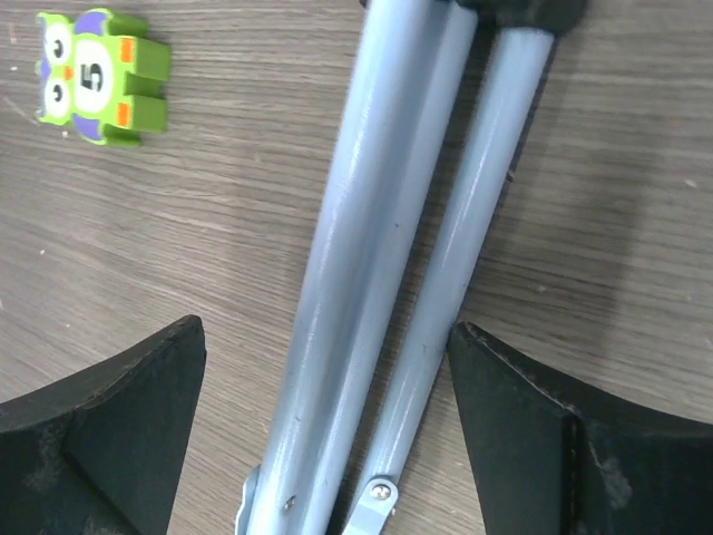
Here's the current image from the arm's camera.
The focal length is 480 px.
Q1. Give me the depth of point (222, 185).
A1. Approx. 0.20 meters

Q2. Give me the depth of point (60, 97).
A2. Approx. 0.21 meters

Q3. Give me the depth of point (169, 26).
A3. Approx. 0.20 meters

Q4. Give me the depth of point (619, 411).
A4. Approx. 0.08 meters

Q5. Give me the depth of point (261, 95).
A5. Approx. 0.18 meters

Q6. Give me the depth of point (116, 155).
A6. Approx. 0.23 meters

